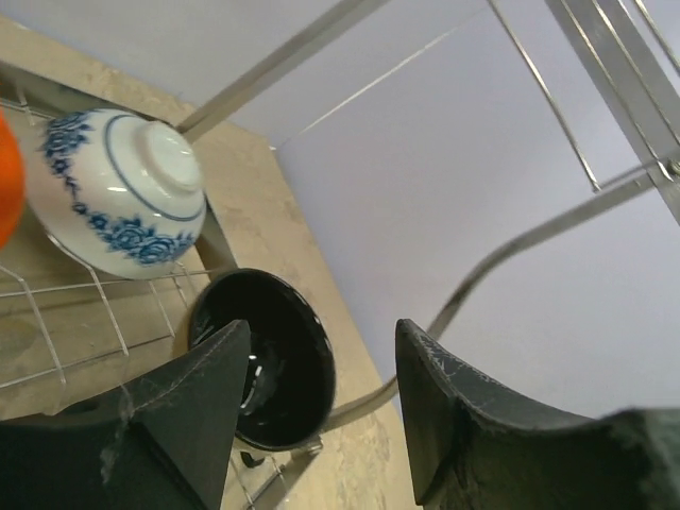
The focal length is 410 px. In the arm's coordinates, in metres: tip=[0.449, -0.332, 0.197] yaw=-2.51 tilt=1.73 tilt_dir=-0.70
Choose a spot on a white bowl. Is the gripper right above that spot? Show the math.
White bowl: pixel (114, 181)
Going straight down, the gripper lands at: (20, 492)
Error right in the picture ≈ -0.081 m (measured parallel to the ground, though from here the point appears right of the landing spot)
Error up in the picture ≈ 0.101 m
Picture right, in the arm's axes = (cos(yaw), sin(yaw)) = (cos(-2.51), sin(-2.51)) = (-0.807, -0.590)
Picture up, in the arm's axes = (-sin(yaw), cos(yaw)) = (0.590, -0.807)
Move = error right × picture right + error up × picture up = -0.081 × (-0.807, -0.590) + 0.101 × (0.590, -0.807) = (0.125, -0.034) m
Target = tip + move = (0.449, -0.332) + (0.125, -0.034) = (0.574, -0.366) m
Length of the move = √(0.125² + (-0.034)²) = 0.130 m
Lined up (within 0.02 m)? 0.130 ≥ 0.02, so no
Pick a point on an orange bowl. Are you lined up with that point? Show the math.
Orange bowl: pixel (13, 180)
Going straight down, the gripper lands at: (20, 492)
Error right in the picture ≈ -0.105 m
Error up in the picture ≈ 0.057 m
Picture right, in the arm's axes = (cos(yaw), sin(yaw)) = (cos(-2.51), sin(-2.51)) = (-0.807, -0.590)
Picture up, in the arm's axes = (-sin(yaw), cos(yaw)) = (0.590, -0.807)
Move = error right × picture right + error up × picture up = -0.105 × (-0.807, -0.590) + 0.057 × (0.590, -0.807) = (0.118, 0.016) m
Target = tip + move = (0.449, -0.332) + (0.118, 0.016) = (0.567, -0.316) m
Length of the move = √(0.118² + 0.016²) = 0.119 m
Lined up (within 0.02 m)? 0.119 ≥ 0.02, so no
